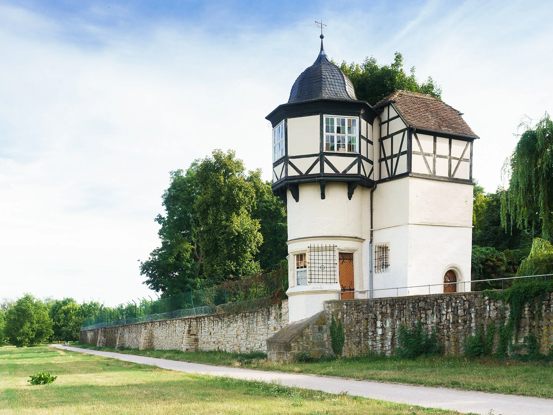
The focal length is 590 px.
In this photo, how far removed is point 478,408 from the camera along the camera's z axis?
371 inches

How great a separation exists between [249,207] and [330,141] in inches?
686

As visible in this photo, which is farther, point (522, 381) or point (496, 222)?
point (496, 222)

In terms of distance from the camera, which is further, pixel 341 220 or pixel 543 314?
pixel 341 220

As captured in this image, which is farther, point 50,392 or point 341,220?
point 341,220

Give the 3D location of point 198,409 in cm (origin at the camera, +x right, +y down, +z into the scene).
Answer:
(-132, 341, 988)

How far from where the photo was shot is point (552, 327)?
1402cm

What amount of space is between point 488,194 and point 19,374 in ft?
112

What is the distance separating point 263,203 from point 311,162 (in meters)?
23.1

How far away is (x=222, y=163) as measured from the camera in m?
38.8

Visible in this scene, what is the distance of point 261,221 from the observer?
151 feet

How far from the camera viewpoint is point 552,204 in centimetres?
1530

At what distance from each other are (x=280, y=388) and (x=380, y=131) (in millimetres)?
14273

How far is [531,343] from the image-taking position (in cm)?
1440

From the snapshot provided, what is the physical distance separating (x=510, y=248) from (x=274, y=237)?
1753cm

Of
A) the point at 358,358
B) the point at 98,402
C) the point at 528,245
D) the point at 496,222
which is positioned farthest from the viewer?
the point at 496,222

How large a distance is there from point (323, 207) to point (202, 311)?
1276 centimetres

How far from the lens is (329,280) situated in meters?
22.3

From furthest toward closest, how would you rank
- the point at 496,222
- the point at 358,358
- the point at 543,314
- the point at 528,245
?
the point at 496,222, the point at 528,245, the point at 358,358, the point at 543,314

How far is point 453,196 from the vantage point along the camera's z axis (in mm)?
23188

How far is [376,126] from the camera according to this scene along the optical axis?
24.4 m

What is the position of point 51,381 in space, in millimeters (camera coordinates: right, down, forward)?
(-6111, 4725, 15891)

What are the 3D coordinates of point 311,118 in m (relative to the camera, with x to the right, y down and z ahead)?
(1.37, -3.48, 22.91)
